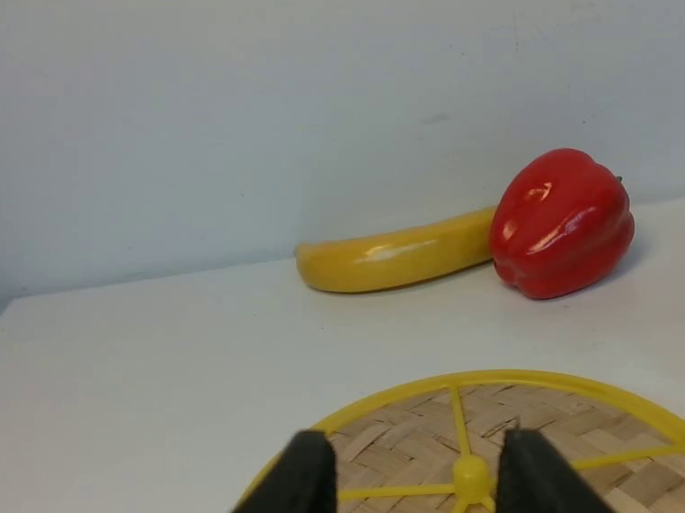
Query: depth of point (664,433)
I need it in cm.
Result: Approx. 34.1 centimeters
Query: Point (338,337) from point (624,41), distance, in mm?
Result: Approx. 254 millimeters
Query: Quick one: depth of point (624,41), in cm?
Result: Approx. 49.9 centimeters
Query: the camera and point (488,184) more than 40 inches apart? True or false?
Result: False
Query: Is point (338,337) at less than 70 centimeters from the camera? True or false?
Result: True
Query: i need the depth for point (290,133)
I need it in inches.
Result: Approx. 20.9 inches
